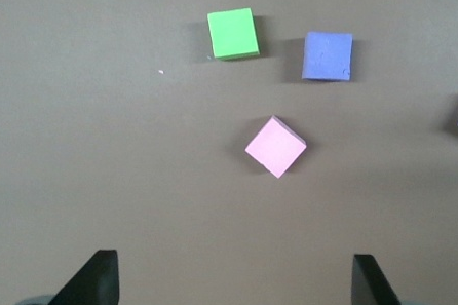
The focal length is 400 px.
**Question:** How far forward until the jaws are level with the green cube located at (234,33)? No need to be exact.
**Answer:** ~39 cm

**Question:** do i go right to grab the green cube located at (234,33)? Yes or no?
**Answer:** No

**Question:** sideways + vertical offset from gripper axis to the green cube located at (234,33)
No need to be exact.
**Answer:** 3 cm left / 15 cm up

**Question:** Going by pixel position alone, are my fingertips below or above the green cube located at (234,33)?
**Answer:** Below

